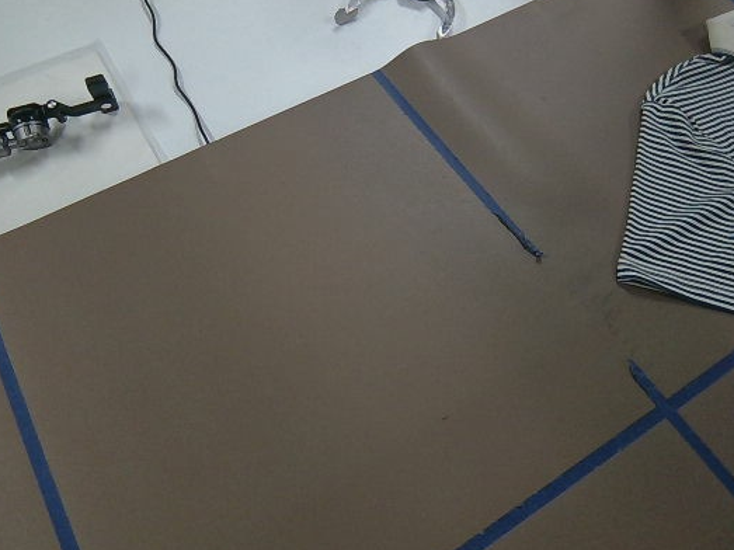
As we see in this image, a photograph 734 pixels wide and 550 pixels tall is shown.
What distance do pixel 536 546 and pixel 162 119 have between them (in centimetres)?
58.4

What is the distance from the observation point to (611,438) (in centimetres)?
47.4

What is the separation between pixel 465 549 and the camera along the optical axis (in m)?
0.44

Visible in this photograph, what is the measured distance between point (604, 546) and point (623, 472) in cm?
5.3

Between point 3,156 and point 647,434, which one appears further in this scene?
point 3,156

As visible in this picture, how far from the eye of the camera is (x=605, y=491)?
0.46 metres

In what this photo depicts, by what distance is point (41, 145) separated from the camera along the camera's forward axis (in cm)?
70.5

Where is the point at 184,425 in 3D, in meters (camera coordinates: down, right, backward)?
(0.108, -0.131, -0.472)

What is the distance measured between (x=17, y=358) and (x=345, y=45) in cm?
52.7

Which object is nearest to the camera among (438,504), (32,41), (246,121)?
(438,504)

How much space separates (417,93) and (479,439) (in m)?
0.34

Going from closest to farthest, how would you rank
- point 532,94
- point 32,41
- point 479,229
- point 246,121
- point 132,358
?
point 132,358, point 479,229, point 532,94, point 246,121, point 32,41

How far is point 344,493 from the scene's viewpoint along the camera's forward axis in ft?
1.49

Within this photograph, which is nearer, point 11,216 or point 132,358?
point 132,358

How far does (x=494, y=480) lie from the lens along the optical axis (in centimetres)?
45.8

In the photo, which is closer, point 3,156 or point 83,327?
point 83,327

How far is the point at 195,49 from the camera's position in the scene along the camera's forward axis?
79.7 cm

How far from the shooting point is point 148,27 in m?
0.81

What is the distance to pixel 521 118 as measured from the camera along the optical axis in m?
0.62

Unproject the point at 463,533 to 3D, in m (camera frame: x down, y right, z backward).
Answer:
(0.173, 0.065, -0.442)

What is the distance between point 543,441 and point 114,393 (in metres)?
0.31

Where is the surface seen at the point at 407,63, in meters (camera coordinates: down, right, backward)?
(-0.211, 0.041, -0.646)

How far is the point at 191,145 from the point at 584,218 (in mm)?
428
